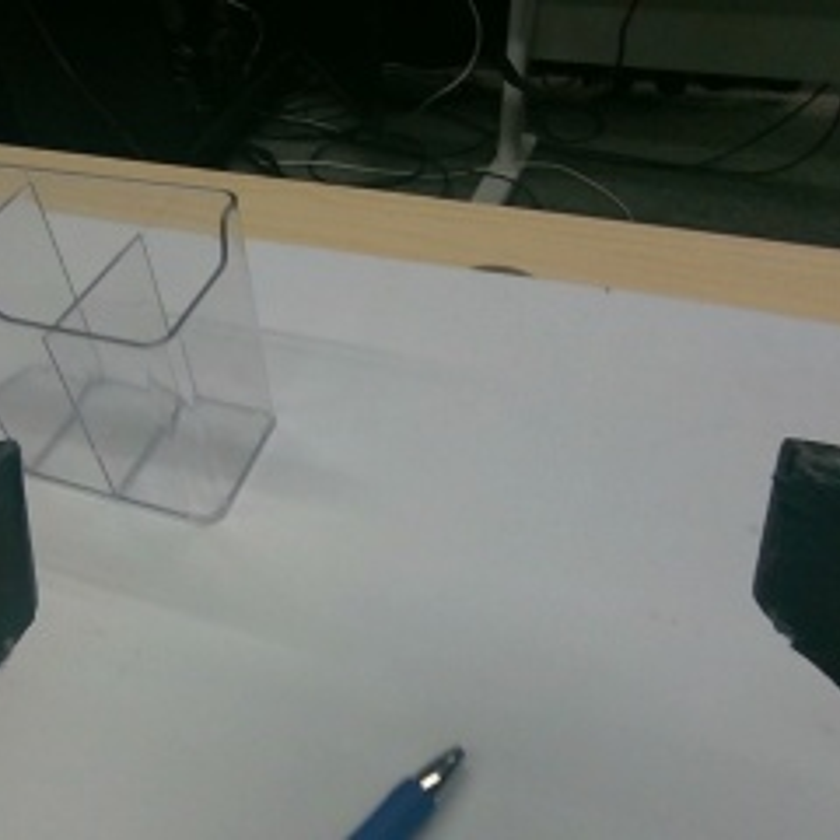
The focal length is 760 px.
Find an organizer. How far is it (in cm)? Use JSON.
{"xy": [50, 292], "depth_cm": 28.5}
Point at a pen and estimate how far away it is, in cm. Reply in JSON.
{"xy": [418, 803], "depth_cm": 19.6}
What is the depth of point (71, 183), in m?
0.262
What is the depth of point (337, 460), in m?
0.292
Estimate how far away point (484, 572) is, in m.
0.253
